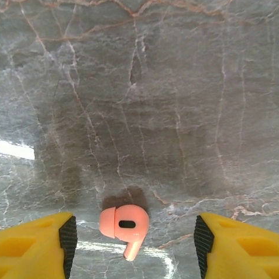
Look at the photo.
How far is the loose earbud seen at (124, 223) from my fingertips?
0.2 in.
